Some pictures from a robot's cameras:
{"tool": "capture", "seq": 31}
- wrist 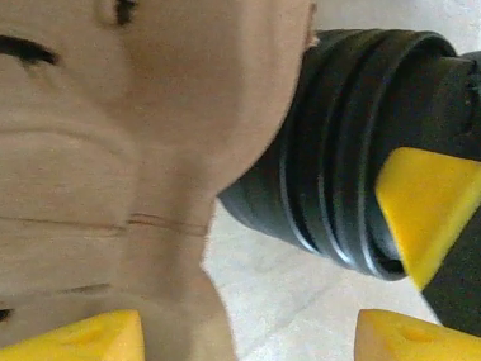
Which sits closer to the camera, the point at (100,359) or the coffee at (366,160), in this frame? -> point at (100,359)
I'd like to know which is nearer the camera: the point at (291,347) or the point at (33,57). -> point at (33,57)
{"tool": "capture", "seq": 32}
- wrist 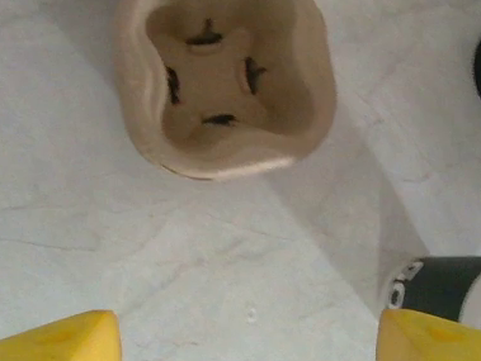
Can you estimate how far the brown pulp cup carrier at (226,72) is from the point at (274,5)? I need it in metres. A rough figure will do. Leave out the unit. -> 0.05
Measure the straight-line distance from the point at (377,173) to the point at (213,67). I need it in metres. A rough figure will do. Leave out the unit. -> 0.14
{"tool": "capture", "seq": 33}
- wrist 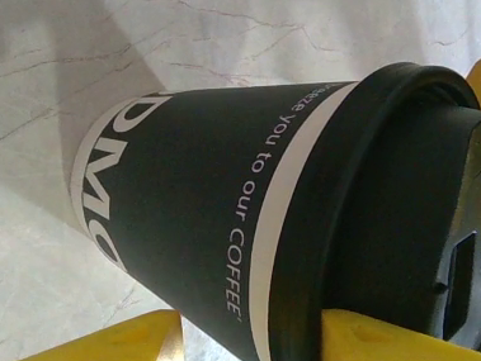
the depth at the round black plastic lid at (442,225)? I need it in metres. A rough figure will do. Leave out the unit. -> 0.09
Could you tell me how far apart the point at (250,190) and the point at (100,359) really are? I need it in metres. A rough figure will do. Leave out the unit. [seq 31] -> 0.11
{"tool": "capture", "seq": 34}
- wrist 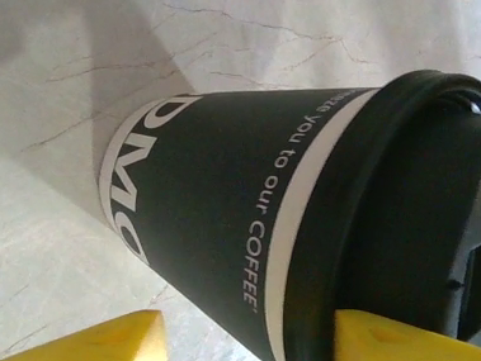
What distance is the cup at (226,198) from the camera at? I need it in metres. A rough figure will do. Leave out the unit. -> 0.11
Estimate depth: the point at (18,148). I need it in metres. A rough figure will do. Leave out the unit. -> 0.15
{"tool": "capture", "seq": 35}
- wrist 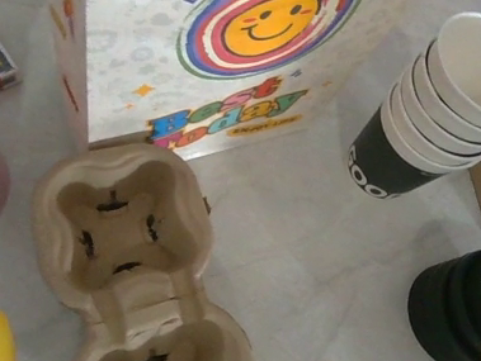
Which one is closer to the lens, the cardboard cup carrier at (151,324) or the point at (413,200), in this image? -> cardboard cup carrier at (151,324)
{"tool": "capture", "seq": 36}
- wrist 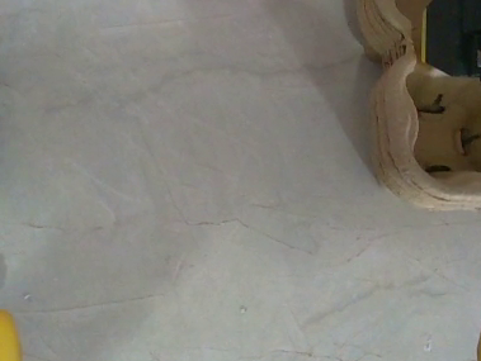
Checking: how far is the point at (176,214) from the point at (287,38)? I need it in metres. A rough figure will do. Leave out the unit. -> 0.17
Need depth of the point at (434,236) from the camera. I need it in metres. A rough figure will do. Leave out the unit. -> 0.38
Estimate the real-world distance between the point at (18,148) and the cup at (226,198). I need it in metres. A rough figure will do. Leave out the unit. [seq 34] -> 0.08
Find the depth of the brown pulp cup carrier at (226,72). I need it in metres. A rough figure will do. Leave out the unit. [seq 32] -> 0.28
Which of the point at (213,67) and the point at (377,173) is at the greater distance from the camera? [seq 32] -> point at (377,173)
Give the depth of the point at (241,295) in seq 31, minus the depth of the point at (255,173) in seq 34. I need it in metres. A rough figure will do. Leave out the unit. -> 0.12
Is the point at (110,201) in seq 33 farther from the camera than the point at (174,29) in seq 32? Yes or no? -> no
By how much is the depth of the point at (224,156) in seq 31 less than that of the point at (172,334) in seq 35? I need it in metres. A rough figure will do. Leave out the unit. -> 0.21
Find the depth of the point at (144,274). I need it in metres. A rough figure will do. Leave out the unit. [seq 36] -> 0.33
